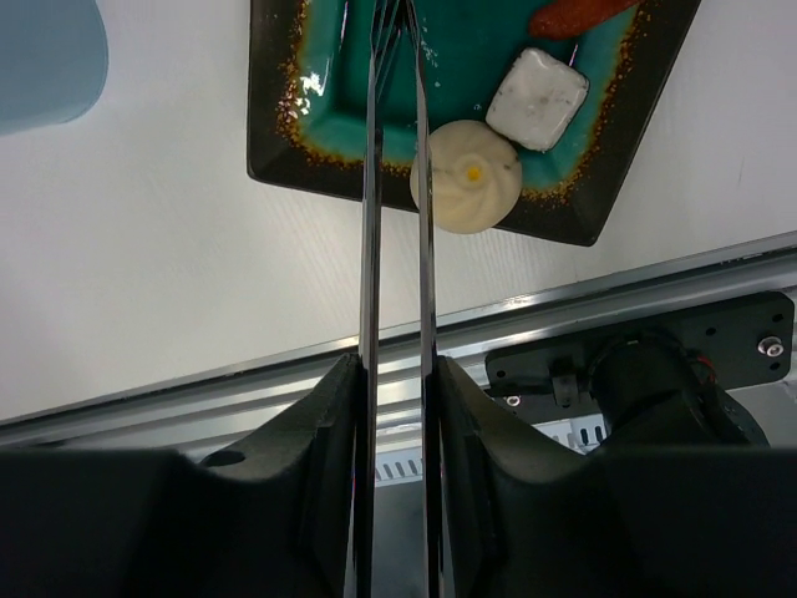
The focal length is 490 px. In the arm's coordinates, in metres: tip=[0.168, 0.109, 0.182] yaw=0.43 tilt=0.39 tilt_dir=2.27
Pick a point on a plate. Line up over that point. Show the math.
Plate: at (308, 46)
Spot straight below the gripper: (432, 202)
Offset right in the picture: about -0.063 m
Offset up in the picture: about 0.087 m
Picture right, in the arm's axes = (cos(yaw), sin(yaw)) = (cos(0.43), sin(0.43)) = (0.909, 0.417)
Picture up, in the arm's axes = (-sin(yaw), cos(yaw)) = (-0.417, 0.909)
Move = offset right * picture right + offset up * picture up = -0.063 * (0.909, 0.417) + 0.087 * (-0.417, 0.909) = (-0.094, 0.053) m
New position = tip + move = (0.168, 0.109) + (-0.094, 0.053) = (0.074, 0.162) m
Distance to move = sqrt((-0.094)^2 + 0.053^2) = 0.108 m
Lined up already (within 0.02 m)? 0.108 >= 0.02, so no
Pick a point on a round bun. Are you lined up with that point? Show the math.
Round bun: at (477, 171)
Spot straight below the gripper: (432, 202)
Offset right in the picture: about 0.025 m
Offset up in the picture: about 0.031 m
Picture right, in the arm's axes = (cos(yaw), sin(yaw)) = (cos(0.43), sin(0.43)) = (0.909, 0.417)
Picture up, in the arm's axes = (-sin(yaw), cos(yaw)) = (-0.417, 0.909)
Move = offset right * picture right + offset up * picture up = 0.025 * (0.909, 0.417) + 0.031 * (-0.417, 0.909) = (0.010, 0.039) m
New position = tip + move = (0.168, 0.109) + (0.010, 0.039) = (0.178, 0.148) m
Distance to move = sqrt(0.010^2 + 0.039^2) = 0.040 m
Lined up (within 0.02 m)? 0.040 >= 0.02, so no
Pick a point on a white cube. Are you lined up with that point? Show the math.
White cube: at (541, 94)
Spot straight below the gripper: (432, 202)
Offset right in the picture: about 0.054 m
Offset up in the picture: about 0.065 m
Picture right, in the arm's axes = (cos(yaw), sin(yaw)) = (cos(0.43), sin(0.43)) = (0.909, 0.417)
Picture up, in the arm's axes = (-sin(yaw), cos(yaw)) = (-0.417, 0.909)
Move = offset right * picture right + offset up * picture up = 0.054 * (0.909, 0.417) + 0.065 * (-0.417, 0.909) = (0.022, 0.082) m
New position = tip + move = (0.168, 0.109) + (0.022, 0.082) = (0.190, 0.191) m
Distance to move = sqrt(0.022^2 + 0.082^2) = 0.085 m
Lined up (within 0.02 m)? 0.085 >= 0.02, so no
